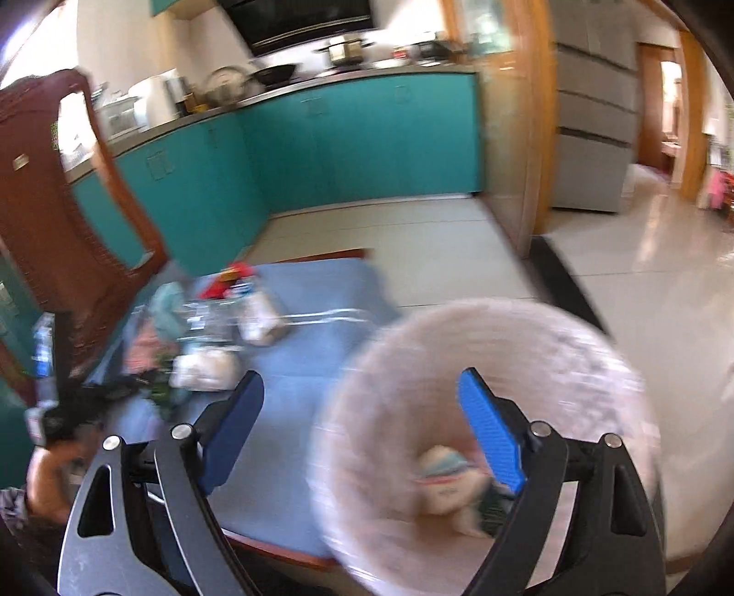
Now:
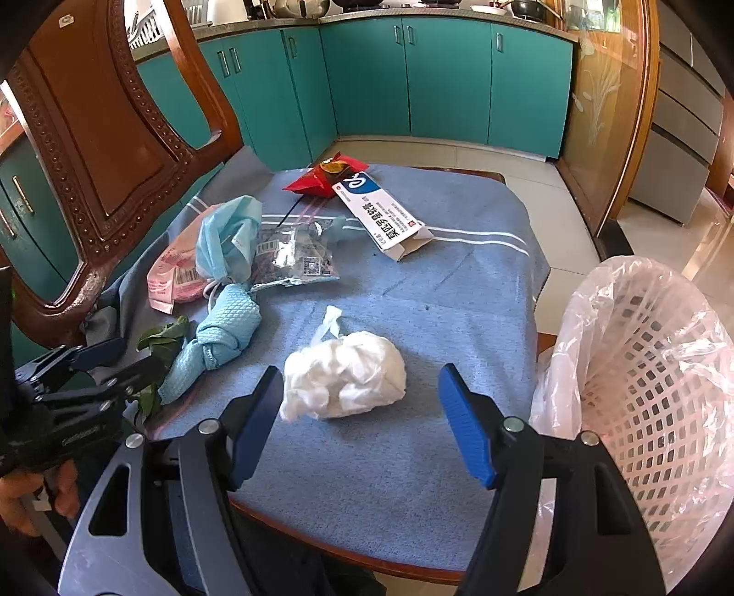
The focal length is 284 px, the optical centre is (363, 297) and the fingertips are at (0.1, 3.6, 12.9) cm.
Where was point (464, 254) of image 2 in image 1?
[310, 332]
